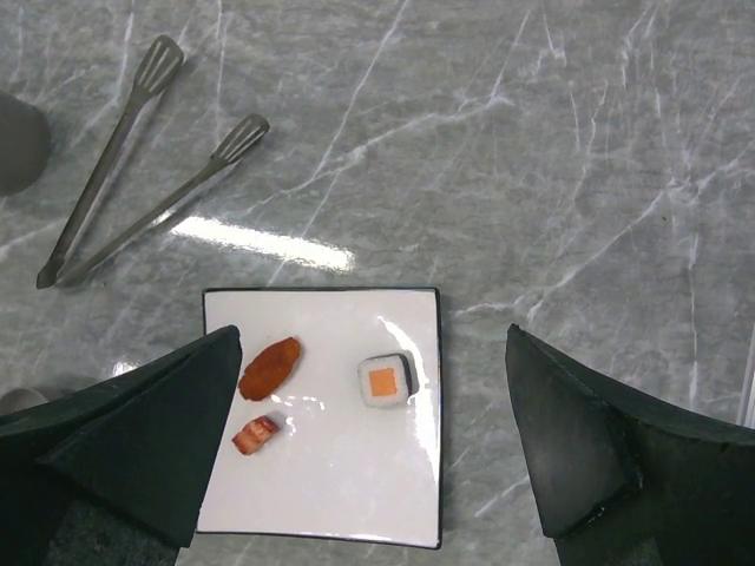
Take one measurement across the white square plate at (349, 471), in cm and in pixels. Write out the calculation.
Physical span ≈ 21.2 cm
Edge pixels: (319, 290), (319, 535)
Span in pixels = 535 - 290 = 245 px
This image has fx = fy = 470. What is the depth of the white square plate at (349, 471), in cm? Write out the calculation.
Distance = focal length × physical span / span in pixels = 470 × 21.2 / 245 = 40.7 cm
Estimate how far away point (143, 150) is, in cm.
46.6
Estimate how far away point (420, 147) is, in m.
0.432
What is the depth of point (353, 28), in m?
0.451
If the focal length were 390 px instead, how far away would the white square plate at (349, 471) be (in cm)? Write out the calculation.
Distance = focal length × physical span / span in pixels = 390 × 21.2 / 245 = 33.7 cm
